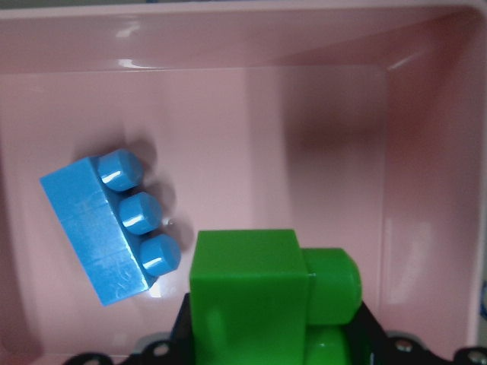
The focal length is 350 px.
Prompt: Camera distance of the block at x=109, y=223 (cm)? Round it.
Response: I'd estimate 23 centimetres.

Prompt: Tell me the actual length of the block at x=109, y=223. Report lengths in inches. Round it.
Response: It measures roughly 4 inches.

